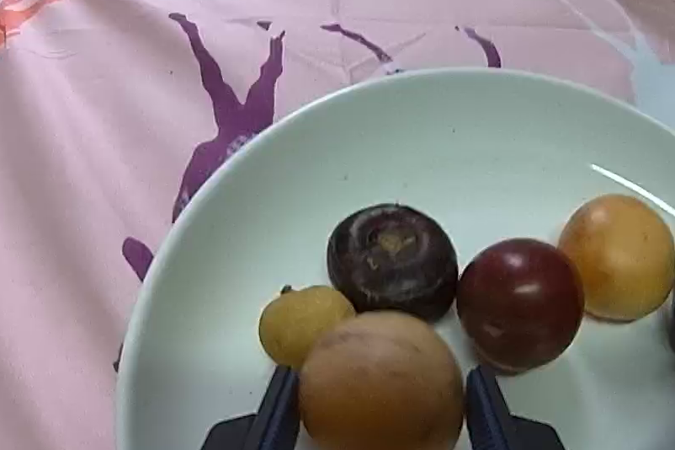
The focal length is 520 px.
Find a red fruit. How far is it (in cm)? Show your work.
Position in the image: (520, 314)
Edge pixels: (465, 331), (576, 276)
Apparent size = √((576 - 465)² + (331 - 276)²) = 124 px
Physical size ≈ 3.7 cm
Distance = focal length × physical size / apparent size = 520 × 3.7 / 124 = 15.5 cm
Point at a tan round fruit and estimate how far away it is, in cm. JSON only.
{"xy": [381, 399], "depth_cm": 9.9}
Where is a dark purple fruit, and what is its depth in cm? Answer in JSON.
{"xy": [391, 264], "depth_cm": 15.7}
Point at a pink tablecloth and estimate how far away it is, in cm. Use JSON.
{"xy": [45, 217], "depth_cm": 18.2}
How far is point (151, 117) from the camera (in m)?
0.217
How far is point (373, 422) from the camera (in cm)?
9.9
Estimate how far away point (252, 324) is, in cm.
15.9
